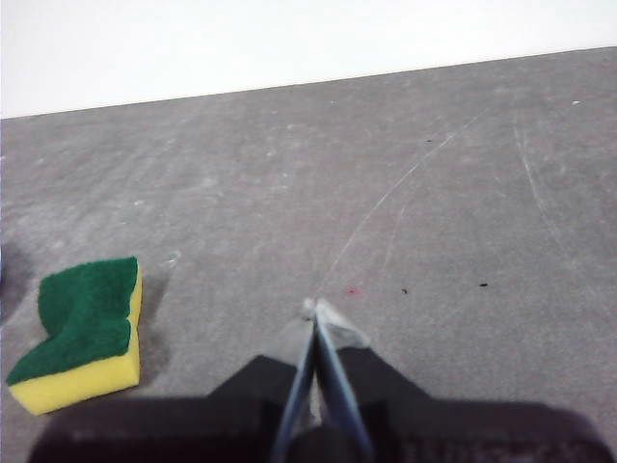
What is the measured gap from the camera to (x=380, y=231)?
0.364 meters

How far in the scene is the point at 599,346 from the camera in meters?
0.246

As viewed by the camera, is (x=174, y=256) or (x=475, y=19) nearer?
(x=174, y=256)

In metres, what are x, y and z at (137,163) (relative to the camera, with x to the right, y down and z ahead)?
(-0.225, -0.084, 0.548)

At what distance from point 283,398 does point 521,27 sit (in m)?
0.767

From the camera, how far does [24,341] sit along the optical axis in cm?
30.9

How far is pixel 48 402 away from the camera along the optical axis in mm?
243

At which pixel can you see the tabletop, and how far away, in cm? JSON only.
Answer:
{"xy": [405, 184], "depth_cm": 42.0}

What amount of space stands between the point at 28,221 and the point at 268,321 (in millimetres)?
320

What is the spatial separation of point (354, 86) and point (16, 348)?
571 mm

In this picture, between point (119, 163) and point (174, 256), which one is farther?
point (119, 163)

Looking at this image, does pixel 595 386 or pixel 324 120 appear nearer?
pixel 595 386

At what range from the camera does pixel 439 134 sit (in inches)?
19.80

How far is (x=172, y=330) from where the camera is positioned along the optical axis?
301 millimetres

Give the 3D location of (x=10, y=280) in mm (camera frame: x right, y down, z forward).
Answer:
(-262, 43, 374)

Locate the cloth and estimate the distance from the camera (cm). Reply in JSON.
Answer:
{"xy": [85, 331], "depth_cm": 26.5}

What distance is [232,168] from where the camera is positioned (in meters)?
0.502

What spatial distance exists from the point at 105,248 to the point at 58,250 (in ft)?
0.159

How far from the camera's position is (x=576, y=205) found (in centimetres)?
35.6
